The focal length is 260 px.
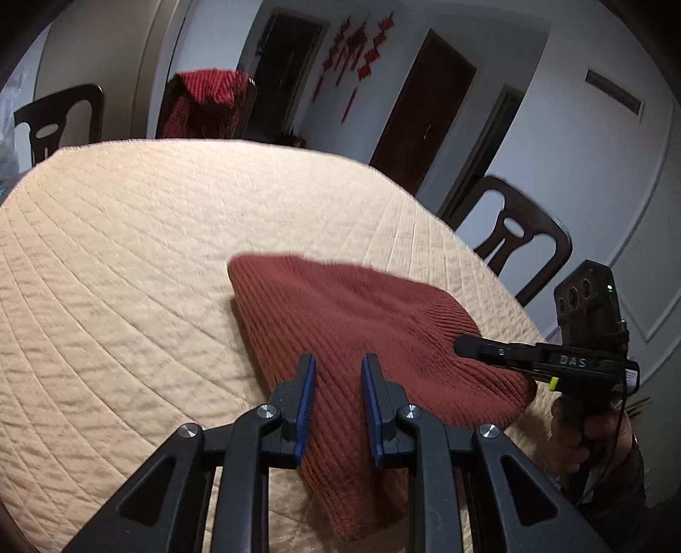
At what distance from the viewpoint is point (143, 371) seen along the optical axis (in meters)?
0.132

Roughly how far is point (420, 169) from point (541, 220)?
2.584m

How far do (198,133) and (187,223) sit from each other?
2.728ft

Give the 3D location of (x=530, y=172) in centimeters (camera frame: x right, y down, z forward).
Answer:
(106.8, -66.2, 103.9)

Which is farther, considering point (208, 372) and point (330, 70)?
point (330, 70)

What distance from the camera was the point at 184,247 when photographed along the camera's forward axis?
0.224m

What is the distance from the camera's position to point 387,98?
1.925m

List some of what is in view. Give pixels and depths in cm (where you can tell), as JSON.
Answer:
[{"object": "dark carved chair", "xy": [59, 121]}, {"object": "dark brown door", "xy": [419, 114], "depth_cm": 220.7}, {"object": "red striped cloth", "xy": [204, 101], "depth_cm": 66.3}, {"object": "cream quilted cover", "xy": [127, 264], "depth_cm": 18.3}, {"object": "rust-red ribbed knit garment", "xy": [362, 323]}]

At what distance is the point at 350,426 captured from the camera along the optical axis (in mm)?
103

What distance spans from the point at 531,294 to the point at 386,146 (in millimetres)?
2248

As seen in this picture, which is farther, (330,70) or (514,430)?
(330,70)

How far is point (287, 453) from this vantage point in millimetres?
65

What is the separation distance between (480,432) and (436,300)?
0.162 metres

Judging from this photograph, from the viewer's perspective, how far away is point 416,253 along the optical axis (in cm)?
37.4

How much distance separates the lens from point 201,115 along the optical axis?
71.8 cm

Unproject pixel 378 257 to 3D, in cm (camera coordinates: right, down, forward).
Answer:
(5.2, -4.3, 32.4)

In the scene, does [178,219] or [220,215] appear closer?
[178,219]

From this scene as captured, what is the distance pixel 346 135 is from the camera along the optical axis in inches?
92.70
